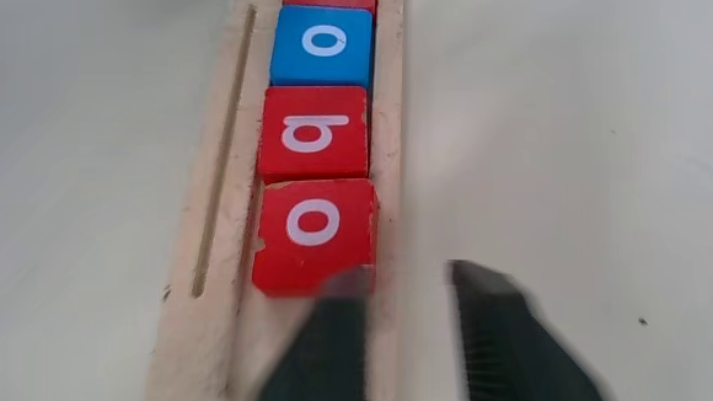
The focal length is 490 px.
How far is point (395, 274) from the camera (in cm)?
13.1
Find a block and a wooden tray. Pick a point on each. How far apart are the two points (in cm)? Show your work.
Block: pixel (317, 224), depth ≈ 12.1 cm
Wooden tray: pixel (225, 335), depth ≈ 11.6 cm
Gap across the image ≈ 3.4 cm
Depth gap = 12.1 − 11.6 = 0.5 cm
Distance = √(gap across the image² + depth gap²) = √(3.4² + 0.5²) = 3.4 cm
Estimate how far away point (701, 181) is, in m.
0.155
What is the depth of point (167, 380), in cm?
11.2
